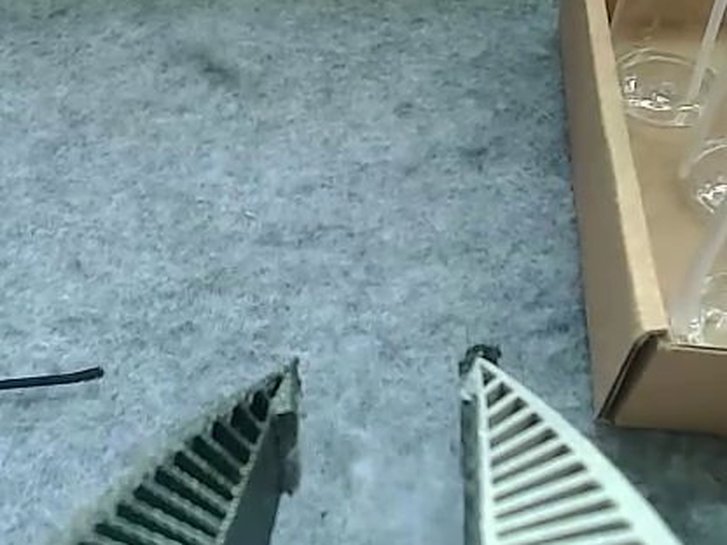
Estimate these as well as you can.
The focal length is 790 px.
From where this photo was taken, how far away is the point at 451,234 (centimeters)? Estimated at 22 centimeters.
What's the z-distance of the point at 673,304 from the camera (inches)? It's roughly 8 inches from the lens.
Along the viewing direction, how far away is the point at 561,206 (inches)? 9 inches, roughly.
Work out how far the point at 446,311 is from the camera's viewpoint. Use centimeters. It's about 21 centimeters away.
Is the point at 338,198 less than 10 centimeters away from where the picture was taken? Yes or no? No.
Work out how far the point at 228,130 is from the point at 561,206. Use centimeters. About 10 centimeters.
